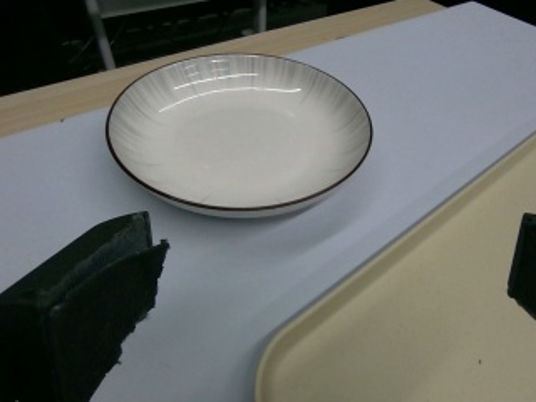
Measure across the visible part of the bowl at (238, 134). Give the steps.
Real size ≈ 17.5 cm
Edge pixels: (106, 135), (371, 135)
Apparent size = 371 - 106 = 265 px
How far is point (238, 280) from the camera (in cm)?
20.4
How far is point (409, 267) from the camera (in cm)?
21.7
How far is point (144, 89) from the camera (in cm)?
27.4
